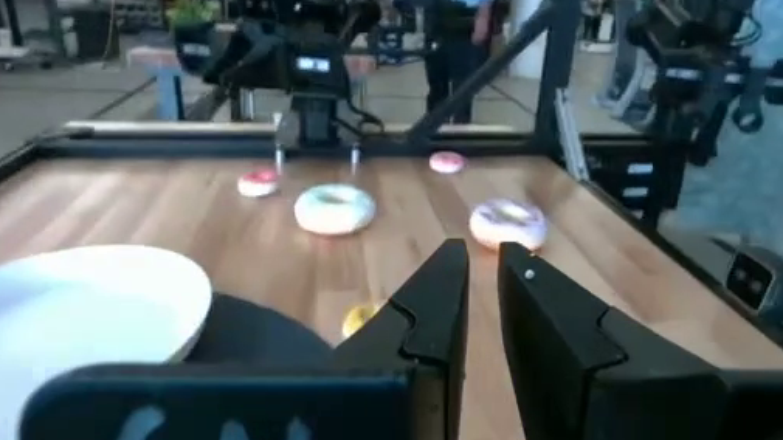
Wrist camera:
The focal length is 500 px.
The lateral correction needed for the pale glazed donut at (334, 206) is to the left.
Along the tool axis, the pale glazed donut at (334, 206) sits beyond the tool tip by 38.4 cm.
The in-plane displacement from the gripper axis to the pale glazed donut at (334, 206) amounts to 12.7 cm left and 14.8 cm down.
